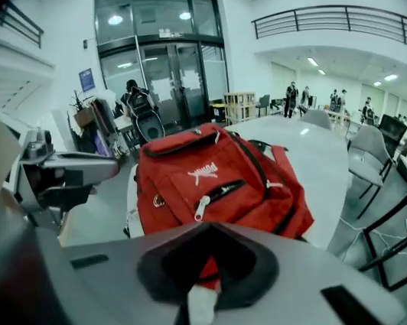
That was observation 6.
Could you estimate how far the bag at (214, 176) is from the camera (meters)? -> ~0.24m
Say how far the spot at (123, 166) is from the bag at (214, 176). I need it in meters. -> ~2.58m
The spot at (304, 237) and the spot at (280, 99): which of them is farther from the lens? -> the spot at (280, 99)
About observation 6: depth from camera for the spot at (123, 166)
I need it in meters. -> ~2.18m
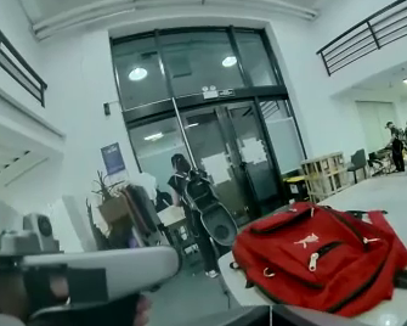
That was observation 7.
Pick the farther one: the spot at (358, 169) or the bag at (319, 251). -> the spot at (358, 169)
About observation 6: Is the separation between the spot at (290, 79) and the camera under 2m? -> no
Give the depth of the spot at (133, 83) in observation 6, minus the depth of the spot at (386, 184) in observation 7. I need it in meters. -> 0.60m
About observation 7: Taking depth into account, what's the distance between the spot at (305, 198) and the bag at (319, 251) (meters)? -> ~3.46m
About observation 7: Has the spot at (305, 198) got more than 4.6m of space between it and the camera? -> no
